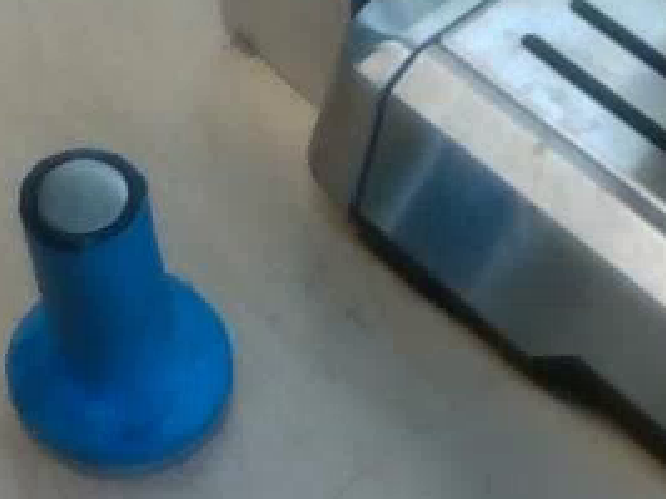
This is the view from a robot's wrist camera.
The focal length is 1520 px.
The distance between the lens and pixel (517, 409) is thirty-four centimetres.
Seen from the camera, pixel (481, 492) lies at a depth of thirty-three centimetres.
Looking through the camera, pixel (181, 43) is about forty-one centimetres away.
Looking through the camera, pixel (269, 36) is about forty centimetres away.
The 3D distance between pixel (481, 492) and pixel (517, 409) comes to two centimetres.
